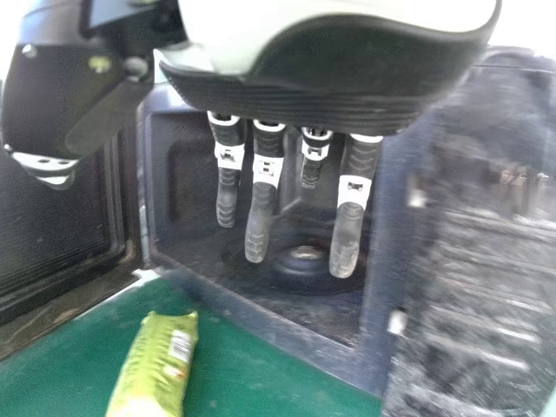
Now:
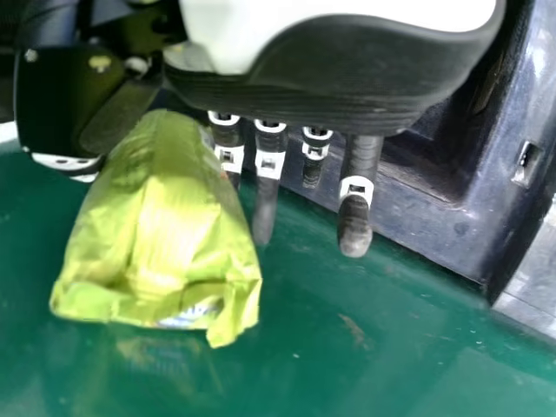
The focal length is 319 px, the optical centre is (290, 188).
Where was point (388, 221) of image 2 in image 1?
[317, 360]
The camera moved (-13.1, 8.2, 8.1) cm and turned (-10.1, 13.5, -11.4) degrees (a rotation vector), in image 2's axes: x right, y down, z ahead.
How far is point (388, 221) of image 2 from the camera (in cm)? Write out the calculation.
Match in image 1: (317, 360)
Lens distortion: too large to triangulate
Estimated depth ~ 20.4 cm
